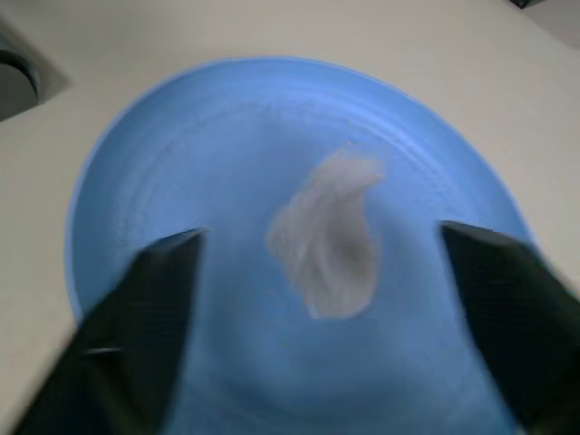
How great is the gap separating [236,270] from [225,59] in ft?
0.498

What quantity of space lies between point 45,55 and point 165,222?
124 mm

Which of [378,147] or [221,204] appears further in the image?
[378,147]

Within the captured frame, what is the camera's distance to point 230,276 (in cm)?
14.0

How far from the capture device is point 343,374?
0.135 m

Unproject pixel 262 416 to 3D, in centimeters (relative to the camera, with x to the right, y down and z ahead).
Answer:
(-0.8, 6.6, 11.8)

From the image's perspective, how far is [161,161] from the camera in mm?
157

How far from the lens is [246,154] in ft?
0.589

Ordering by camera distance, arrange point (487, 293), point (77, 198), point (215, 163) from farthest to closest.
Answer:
point (215, 163) > point (77, 198) > point (487, 293)

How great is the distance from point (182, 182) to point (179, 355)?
0.095 metres

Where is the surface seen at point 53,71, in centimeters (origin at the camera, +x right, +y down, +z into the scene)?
(-12.0, -7.6, 18.2)

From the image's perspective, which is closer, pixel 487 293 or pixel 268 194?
pixel 487 293

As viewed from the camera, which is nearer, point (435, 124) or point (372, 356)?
point (372, 356)

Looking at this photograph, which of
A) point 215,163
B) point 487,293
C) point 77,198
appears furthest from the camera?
point 215,163

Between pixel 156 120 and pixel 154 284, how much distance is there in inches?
4.48

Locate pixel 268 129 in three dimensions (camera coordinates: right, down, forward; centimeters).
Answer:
(-0.9, -4.7, 19.0)

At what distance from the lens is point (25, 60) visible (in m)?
0.158

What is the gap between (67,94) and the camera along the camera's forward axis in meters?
0.177

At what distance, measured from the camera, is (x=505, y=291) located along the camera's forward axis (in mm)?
73

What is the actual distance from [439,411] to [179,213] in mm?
130

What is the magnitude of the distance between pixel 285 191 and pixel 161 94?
7.3cm

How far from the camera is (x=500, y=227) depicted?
0.191 m

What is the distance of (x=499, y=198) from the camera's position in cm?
20.1
